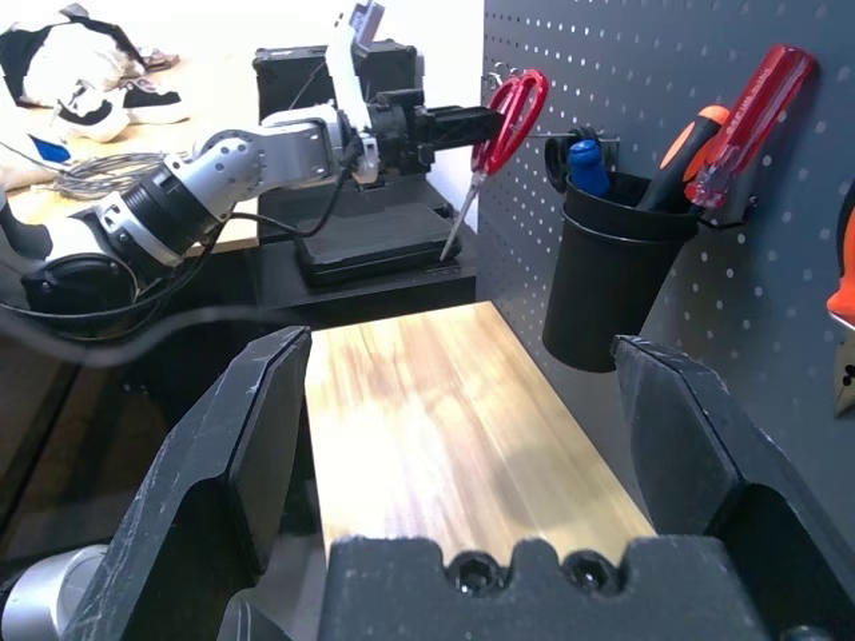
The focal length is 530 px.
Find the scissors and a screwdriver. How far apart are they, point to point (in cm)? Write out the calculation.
Scissors: at (512, 99), depth ≈ 42.8 cm
Screwdriver: at (684, 159), depth ≈ 31.7 cm
Difference in the image plane ≈ 11.8 cm
Depth difference = 42.8 - 31.7 = 11.1 cm
Total distance = √(difference in the image plane² + depth difference²) = √(11.8² + 11.1²) = 16.2 cm
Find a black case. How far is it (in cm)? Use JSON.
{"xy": [390, 67], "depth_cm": 138.4}
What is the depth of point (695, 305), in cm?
37.9
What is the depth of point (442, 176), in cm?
134.8
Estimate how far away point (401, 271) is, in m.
1.092
